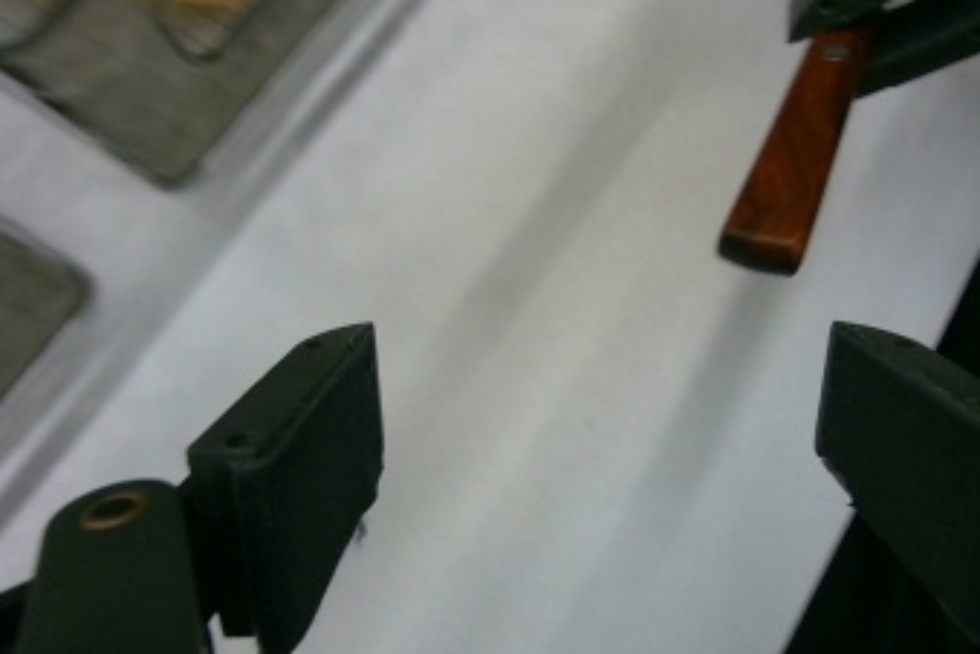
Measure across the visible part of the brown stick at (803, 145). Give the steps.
True size ~ 1.3 cm
Edge pixels: (770, 135), (834, 156)
Size in pixels = sqrt((834 - 770)**2 + (156 - 135)**2) = 67 px
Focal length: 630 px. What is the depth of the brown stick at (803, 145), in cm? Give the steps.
Depth = focal length * true size / size in pixels = 630 * 1.3 / 67 = 12.2 cm
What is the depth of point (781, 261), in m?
0.120
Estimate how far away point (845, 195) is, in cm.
22.8
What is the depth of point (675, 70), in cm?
23.3
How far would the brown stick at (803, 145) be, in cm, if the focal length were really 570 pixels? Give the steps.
Depth = focal length * true size / size in pixels = 570 * 1.3 / 67 = 11.1 cm
